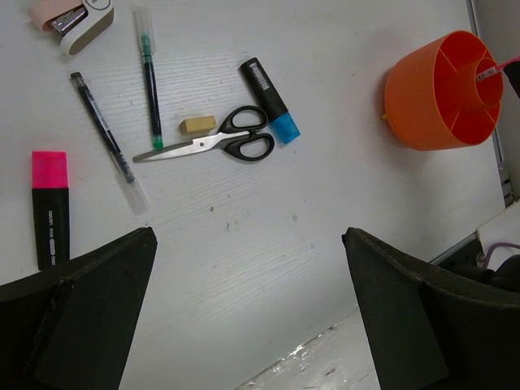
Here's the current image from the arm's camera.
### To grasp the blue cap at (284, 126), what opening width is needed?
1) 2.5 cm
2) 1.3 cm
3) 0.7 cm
1)

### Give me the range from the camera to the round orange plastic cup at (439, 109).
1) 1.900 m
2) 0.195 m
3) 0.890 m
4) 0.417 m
4)

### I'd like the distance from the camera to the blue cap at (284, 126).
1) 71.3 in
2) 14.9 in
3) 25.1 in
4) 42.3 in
2)

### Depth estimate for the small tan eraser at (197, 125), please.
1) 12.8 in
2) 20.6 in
1)

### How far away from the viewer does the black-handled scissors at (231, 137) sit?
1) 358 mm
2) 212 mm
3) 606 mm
1)

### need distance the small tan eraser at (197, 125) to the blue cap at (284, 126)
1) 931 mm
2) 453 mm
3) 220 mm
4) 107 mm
4)

